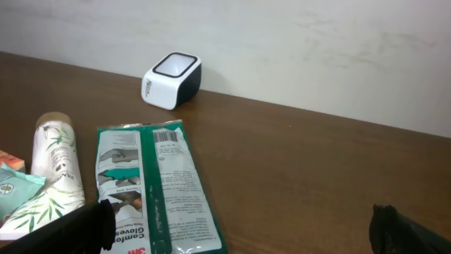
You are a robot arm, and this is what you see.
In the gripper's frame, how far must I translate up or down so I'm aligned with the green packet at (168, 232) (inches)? down by 5.7 in
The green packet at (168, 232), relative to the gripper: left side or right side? left
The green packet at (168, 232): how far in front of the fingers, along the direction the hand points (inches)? 5.0 in
